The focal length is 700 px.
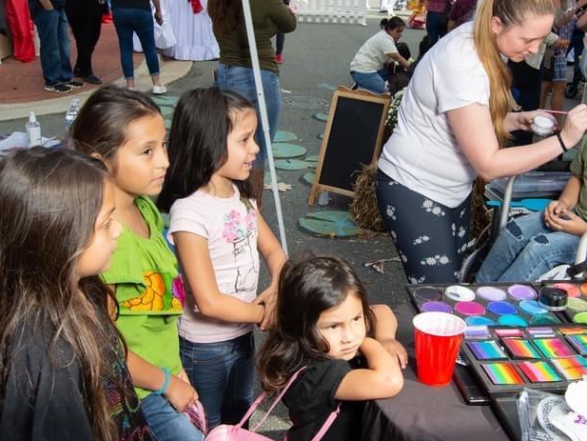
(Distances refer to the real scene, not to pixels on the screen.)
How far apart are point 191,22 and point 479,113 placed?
10239 millimetres

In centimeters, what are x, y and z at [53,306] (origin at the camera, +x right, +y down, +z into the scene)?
(-53, 19, 160)

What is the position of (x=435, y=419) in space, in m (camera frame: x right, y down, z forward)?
(0.32, 0.45, 1.60)

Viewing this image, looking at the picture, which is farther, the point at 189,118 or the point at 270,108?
the point at 270,108

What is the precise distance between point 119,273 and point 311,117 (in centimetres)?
668

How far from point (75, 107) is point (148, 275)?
319 centimetres

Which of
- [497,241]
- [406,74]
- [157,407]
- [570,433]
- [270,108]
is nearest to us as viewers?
[570,433]

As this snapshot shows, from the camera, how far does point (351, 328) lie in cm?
184

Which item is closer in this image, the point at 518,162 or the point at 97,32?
the point at 518,162

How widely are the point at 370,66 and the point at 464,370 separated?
256 inches

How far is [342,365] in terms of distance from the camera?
1.82 m

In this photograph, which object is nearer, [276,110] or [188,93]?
[188,93]

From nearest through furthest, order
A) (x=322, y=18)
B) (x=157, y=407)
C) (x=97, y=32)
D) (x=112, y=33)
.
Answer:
(x=157, y=407), (x=97, y=32), (x=112, y=33), (x=322, y=18)

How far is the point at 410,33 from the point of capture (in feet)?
58.3

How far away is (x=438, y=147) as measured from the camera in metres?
2.61

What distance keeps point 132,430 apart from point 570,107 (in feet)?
31.8

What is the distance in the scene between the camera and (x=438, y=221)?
270 cm

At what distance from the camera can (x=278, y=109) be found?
5.58 metres

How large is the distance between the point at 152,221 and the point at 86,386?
0.69 metres

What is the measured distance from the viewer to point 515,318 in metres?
1.99

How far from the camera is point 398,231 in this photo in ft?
9.08

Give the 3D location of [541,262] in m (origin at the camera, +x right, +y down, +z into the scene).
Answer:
(1.02, 0.17, 2.84)

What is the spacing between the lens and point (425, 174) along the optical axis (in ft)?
8.70
